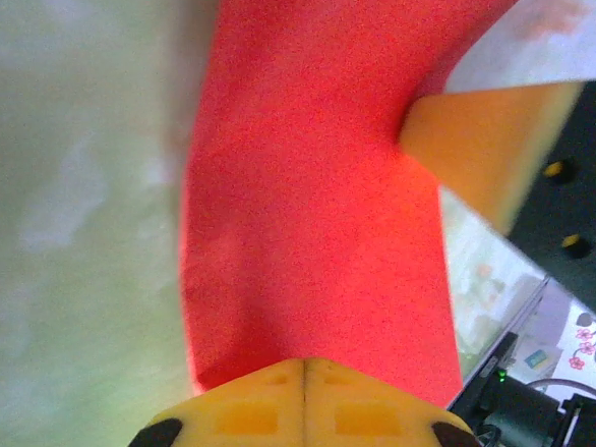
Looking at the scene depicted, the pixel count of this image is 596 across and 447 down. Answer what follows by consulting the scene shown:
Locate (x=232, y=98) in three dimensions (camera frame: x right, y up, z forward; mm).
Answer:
(-11, 20, 65)

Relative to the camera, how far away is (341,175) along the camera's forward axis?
0.313 feet

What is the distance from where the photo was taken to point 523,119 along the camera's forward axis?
0.281 feet

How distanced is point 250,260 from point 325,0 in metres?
0.05

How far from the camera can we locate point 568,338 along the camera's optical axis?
0.63 metres

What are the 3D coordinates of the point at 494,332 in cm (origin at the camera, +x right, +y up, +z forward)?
(19.1, -10.5, 38.2)

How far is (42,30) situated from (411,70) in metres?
0.08

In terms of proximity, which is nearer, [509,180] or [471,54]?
[509,180]

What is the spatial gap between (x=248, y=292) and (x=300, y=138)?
0.109ft

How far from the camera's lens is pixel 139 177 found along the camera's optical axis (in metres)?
0.06

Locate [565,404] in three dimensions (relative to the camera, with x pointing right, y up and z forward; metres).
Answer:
(0.243, -0.164, 0.356)

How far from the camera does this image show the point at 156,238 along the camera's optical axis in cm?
6.4

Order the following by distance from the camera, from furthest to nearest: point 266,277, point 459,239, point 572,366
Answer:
point 572,366, point 459,239, point 266,277

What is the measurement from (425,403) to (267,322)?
0.122 ft

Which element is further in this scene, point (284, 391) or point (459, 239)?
point (459, 239)

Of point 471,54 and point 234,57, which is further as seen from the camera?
point 471,54

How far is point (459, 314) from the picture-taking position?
243 millimetres

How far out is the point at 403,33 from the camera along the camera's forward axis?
9.0 centimetres

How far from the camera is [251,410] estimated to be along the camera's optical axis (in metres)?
0.07

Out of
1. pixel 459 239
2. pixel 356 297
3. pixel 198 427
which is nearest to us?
pixel 198 427

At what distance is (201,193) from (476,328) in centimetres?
29.3

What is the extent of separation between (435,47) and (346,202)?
4.8 cm

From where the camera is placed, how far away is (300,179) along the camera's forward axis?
0.278 ft
